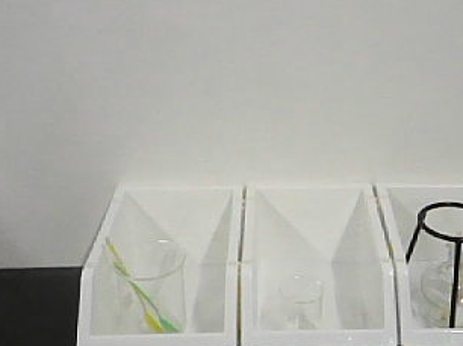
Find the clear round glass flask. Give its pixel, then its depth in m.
(433, 308), 0.839 m
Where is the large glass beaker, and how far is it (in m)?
(142, 275), 0.919 m
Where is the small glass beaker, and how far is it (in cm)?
(303, 292), 88.0 cm
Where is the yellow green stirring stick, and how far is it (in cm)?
(150, 313), 84.0 cm
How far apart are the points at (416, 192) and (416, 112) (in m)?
0.101
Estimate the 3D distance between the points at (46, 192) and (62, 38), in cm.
19.7
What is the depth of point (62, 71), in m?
0.847
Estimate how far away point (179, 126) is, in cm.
87.8
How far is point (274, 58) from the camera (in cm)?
85.0
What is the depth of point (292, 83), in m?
0.864
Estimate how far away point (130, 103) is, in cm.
86.1
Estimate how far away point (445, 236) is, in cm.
92.2
